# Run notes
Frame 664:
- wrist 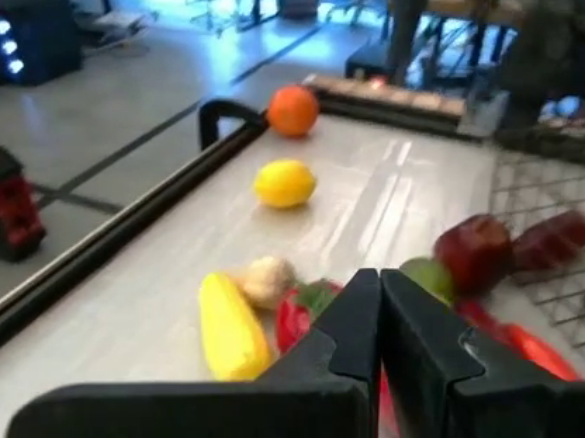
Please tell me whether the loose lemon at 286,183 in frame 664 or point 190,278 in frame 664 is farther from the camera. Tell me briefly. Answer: The loose lemon at 286,183 in frame 664 is farther.
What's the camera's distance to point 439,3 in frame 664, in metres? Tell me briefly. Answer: The camera is 1.76 metres from point 439,3 in frame 664.
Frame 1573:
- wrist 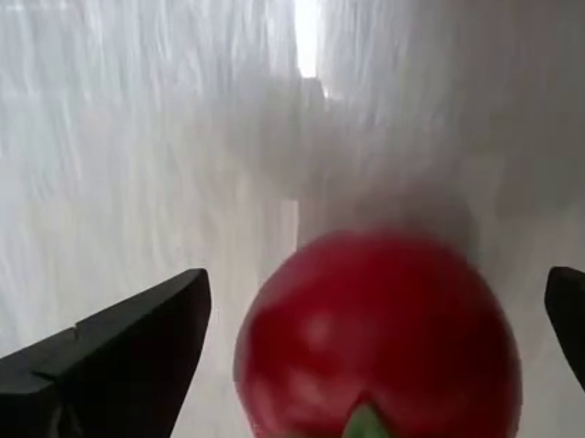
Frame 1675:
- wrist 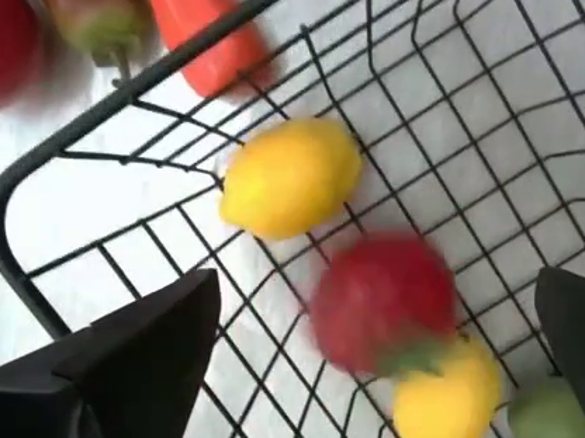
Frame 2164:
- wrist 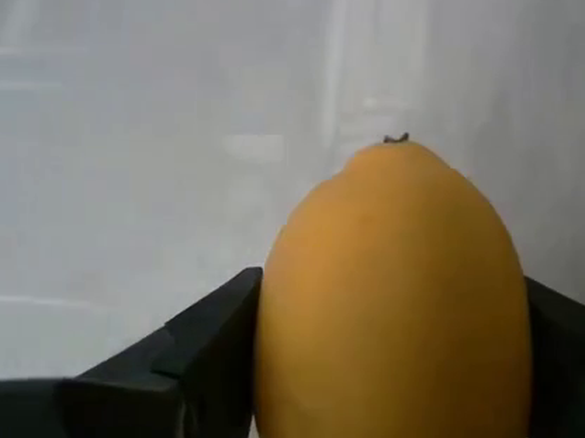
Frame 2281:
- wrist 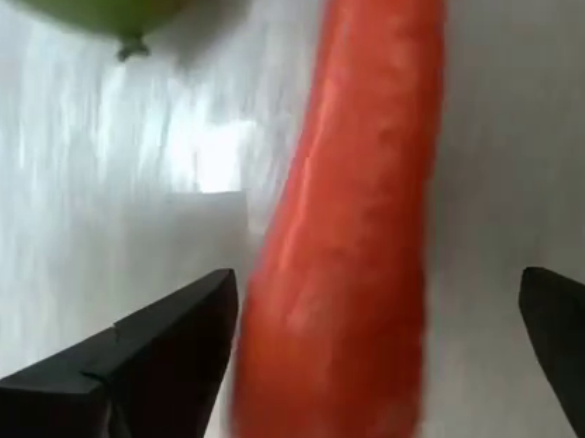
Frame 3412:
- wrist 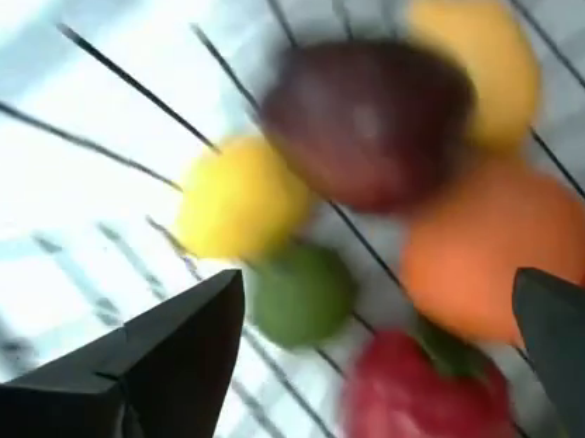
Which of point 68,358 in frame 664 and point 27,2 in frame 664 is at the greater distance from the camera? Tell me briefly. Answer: Point 27,2 in frame 664 is the more distant one.
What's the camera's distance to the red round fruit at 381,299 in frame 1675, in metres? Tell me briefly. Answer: Depth: 0.17 metres.
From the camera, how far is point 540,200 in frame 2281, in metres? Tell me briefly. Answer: 0.11 metres from the camera.
